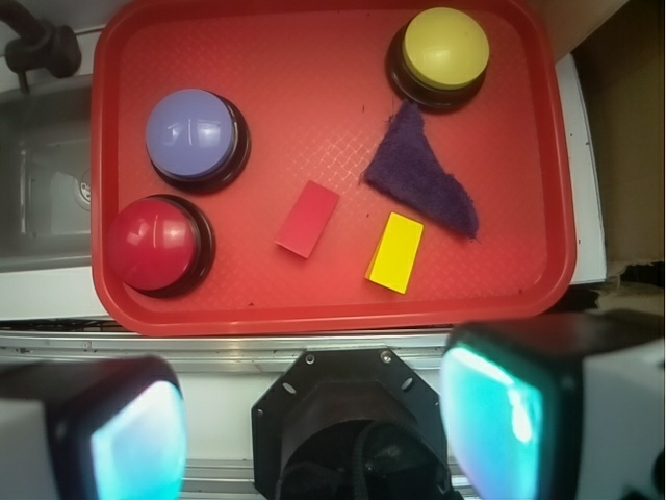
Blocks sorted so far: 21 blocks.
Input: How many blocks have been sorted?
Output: 21 blocks
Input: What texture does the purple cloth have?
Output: The purple cloth looks soft and fuzzy.
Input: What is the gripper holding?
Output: nothing
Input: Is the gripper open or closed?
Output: open
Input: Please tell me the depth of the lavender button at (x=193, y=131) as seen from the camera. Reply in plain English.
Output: The estimated depth of the lavender button at (x=193, y=131) from the camera is 26.2 cm.
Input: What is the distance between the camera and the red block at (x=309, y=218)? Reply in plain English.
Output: From where the picture was taken, the red block at (x=309, y=218) is about 27.9 cm away.
